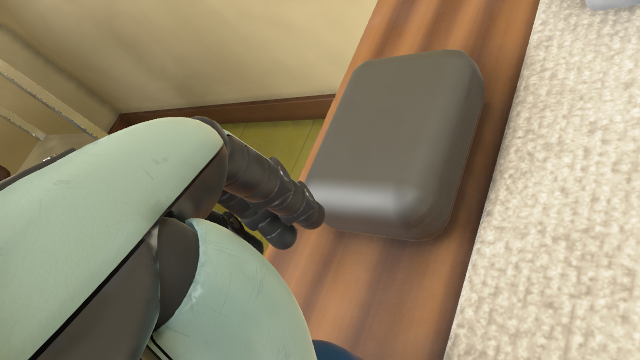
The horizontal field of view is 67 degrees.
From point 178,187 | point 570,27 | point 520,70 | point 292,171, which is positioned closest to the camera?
point 178,187

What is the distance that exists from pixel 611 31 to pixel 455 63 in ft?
0.285

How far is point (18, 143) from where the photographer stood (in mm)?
2022

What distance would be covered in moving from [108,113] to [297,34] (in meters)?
1.392

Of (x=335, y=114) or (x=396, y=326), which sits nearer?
(x=396, y=326)

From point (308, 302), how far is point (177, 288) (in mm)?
226

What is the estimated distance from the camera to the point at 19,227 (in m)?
0.066

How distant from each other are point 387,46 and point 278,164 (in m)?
0.248

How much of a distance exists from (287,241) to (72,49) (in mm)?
2030

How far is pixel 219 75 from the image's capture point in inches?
65.22

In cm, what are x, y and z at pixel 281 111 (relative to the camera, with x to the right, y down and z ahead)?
(-13.4, -23.9, 167.4)

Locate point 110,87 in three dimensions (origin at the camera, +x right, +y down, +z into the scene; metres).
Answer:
(-0.921, -0.407, 2.111)

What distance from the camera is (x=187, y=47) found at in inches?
61.93

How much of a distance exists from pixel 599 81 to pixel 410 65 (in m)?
0.102

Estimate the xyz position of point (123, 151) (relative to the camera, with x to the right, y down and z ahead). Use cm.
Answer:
(-3.9, -0.6, 9.5)

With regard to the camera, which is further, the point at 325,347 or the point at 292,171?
the point at 292,171

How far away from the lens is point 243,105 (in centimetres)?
175.0

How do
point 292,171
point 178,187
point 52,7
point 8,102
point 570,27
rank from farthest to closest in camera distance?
point 8,102
point 52,7
point 292,171
point 570,27
point 178,187

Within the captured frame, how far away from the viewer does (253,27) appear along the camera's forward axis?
1.346 metres

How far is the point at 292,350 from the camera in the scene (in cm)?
9.6

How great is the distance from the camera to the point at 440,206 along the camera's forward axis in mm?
254

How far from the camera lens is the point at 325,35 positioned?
4.136ft

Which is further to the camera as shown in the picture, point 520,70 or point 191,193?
point 520,70
